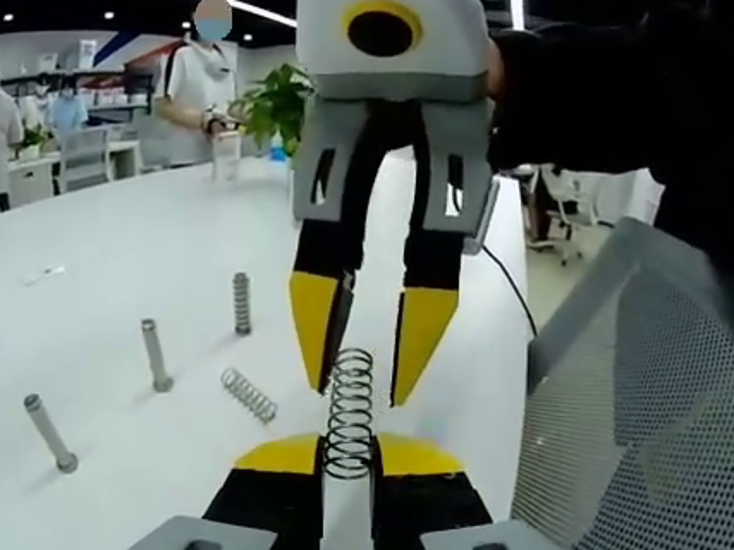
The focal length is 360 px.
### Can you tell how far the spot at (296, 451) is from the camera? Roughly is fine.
Its depth is about 9 centimetres.

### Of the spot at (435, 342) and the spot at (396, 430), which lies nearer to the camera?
Closer: the spot at (435, 342)

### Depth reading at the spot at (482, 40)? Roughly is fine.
11 centimetres or so.

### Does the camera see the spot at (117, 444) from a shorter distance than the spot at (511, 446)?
Yes.

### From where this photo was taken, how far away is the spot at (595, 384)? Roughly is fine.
About 23 centimetres from the camera.

